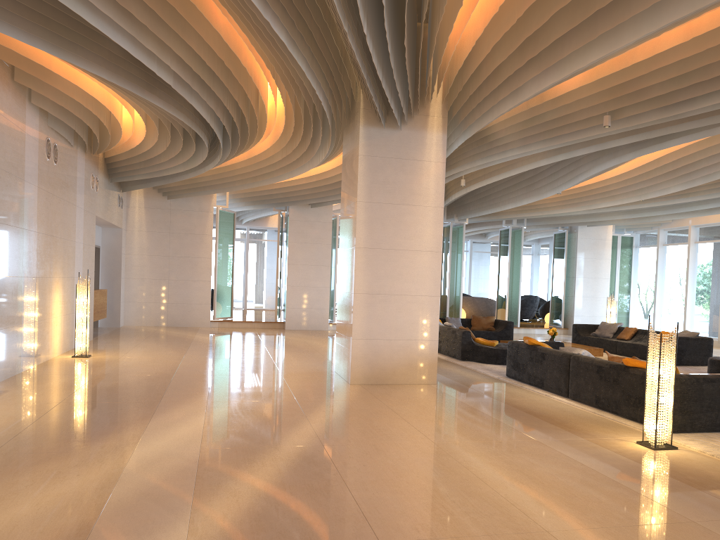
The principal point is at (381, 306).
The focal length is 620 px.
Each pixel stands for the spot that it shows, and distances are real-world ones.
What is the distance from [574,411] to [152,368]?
6020 millimetres

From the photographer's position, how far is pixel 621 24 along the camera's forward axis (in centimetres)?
535

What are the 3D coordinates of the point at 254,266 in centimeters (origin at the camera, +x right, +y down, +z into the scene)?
(-510, -158, 2508)

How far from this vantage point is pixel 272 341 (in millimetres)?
14245

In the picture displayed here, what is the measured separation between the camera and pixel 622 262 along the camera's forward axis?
68.8 ft

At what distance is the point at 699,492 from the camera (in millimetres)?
4404

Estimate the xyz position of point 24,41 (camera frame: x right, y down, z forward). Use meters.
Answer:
(-3.32, -2.47, 5.81)

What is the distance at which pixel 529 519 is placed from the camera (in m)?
3.75

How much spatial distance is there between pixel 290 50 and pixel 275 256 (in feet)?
64.9

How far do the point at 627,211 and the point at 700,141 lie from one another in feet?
22.8

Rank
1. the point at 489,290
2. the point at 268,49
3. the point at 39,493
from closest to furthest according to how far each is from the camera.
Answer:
the point at 39,493
the point at 268,49
the point at 489,290

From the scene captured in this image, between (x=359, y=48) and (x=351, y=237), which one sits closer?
(x=359, y=48)

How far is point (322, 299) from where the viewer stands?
59.2ft

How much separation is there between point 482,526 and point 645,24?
4.16m

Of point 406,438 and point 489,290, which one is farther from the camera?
point 489,290

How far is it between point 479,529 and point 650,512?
47.5 inches

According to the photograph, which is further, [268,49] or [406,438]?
[268,49]

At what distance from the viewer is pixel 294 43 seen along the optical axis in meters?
5.90

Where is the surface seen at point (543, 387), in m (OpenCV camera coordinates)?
(2.23, 1.12, 8.59)

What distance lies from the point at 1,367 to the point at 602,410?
7313 millimetres

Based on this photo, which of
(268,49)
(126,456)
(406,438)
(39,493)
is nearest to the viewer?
(39,493)

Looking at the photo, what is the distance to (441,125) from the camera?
871 centimetres

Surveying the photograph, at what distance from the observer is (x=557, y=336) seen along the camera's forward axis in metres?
19.4
